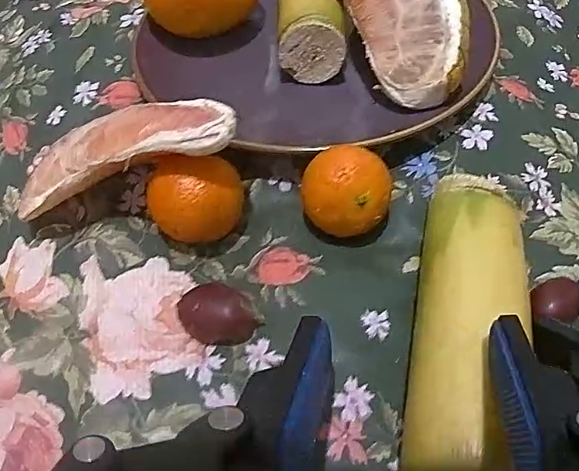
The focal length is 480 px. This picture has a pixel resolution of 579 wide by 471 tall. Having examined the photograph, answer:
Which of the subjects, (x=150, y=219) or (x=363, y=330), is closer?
(x=363, y=330)

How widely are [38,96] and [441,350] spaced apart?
0.229 meters

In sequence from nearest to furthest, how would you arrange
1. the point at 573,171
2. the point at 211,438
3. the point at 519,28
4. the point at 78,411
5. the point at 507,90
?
the point at 211,438, the point at 78,411, the point at 573,171, the point at 507,90, the point at 519,28

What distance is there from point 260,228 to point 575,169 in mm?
144

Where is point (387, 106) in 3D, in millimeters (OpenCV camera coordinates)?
(43, -58, 206)

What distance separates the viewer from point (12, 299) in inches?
6.45

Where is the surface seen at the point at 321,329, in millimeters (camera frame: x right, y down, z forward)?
(8, 23, 118)

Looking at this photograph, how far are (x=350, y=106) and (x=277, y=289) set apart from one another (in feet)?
0.311

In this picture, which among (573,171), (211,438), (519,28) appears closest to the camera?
(211,438)

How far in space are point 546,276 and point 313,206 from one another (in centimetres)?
9.3

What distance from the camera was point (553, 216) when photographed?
176 mm

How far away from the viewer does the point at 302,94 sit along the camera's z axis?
21.7cm

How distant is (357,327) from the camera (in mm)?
156

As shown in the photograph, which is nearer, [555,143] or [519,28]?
[555,143]

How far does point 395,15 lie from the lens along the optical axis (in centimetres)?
18.7

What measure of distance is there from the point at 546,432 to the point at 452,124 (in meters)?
0.161

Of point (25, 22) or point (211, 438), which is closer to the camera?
point (211, 438)

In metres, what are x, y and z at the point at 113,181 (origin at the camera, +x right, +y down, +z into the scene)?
(-0.078, -0.022, 0.197)

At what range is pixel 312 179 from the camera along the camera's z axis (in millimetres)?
167

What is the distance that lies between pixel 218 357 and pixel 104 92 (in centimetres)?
14.5

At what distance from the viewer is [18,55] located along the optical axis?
0.240 meters

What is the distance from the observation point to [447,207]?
154 millimetres

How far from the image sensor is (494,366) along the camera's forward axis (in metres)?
0.105
